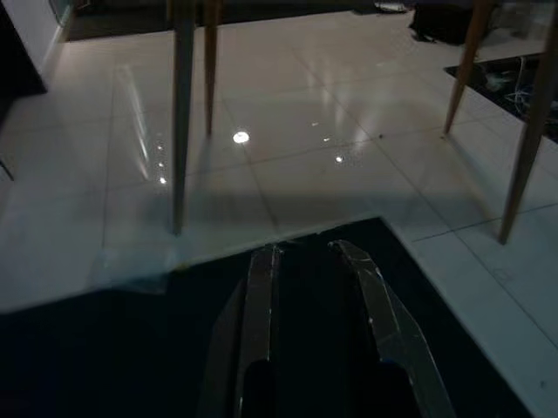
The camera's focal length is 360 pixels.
### How far from the camera would you say point (188, 280) is? Give it in cm. A rough figure will do. Write numbers in words.
Ninety-two centimetres

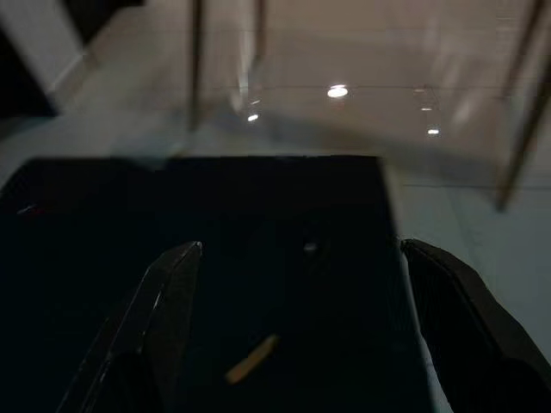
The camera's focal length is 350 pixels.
### How far from the camera would you say point (498, 244) is? Give it in cm. A rough figure will do. Write numbers in words.
Eighty-eight centimetres

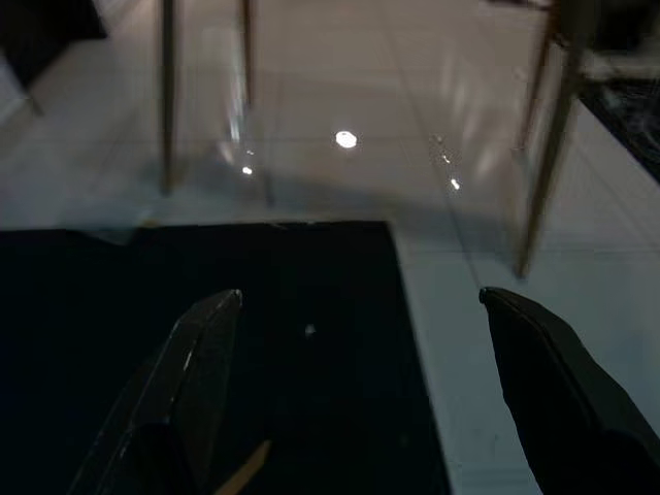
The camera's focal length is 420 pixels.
### How far from the camera would you say point (463, 244) is? Give it in cm. A rough figure will do. Write numbers in words.
One hundred eight centimetres

